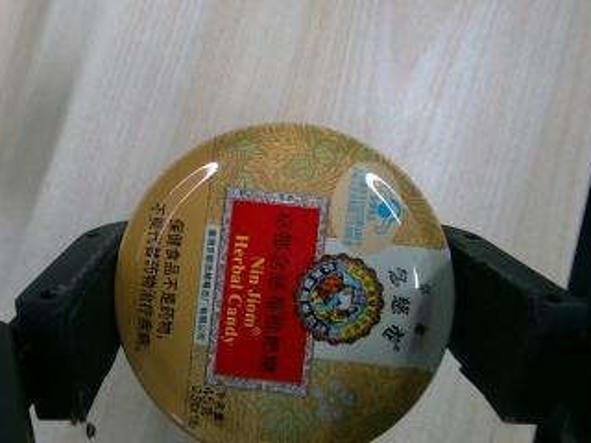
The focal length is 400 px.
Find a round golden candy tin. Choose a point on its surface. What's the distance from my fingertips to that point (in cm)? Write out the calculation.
Where the fingertips would meet: pixel (274, 248), depth ≈ 11.4 cm
Round golden candy tin: pixel (285, 290), depth ≈ 7.8 cm
Forward = object depth - fingertip depth = 7.8 - 11.4 = -3.6 cm
Right of the fingertips ≈ -0.1 cm
Down from the fingertips ≈ 0.6 cm
Straight-line distance = sqrt(forward^2 + right^2 + down^2) = sqrt((-3.6)^2 + (-0.1)^2 + 0.6^2) = 3.7 cm
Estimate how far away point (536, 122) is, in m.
0.133
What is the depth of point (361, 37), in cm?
13.3
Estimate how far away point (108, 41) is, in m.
0.131
